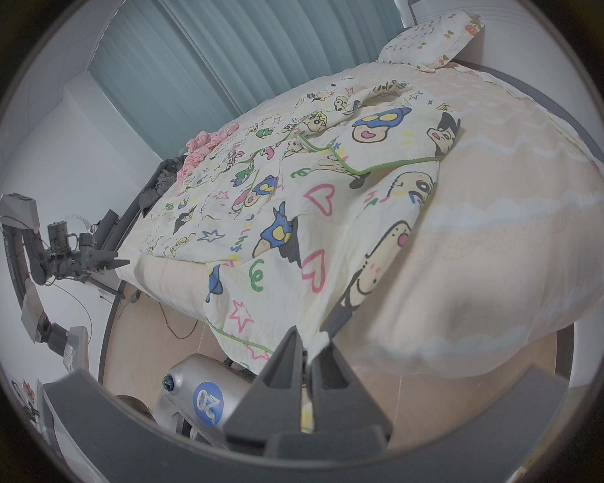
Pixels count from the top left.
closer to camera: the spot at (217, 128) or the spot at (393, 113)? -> the spot at (393, 113)
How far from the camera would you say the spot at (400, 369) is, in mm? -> 74 mm
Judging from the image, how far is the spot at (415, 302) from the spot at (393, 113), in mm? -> 145 mm
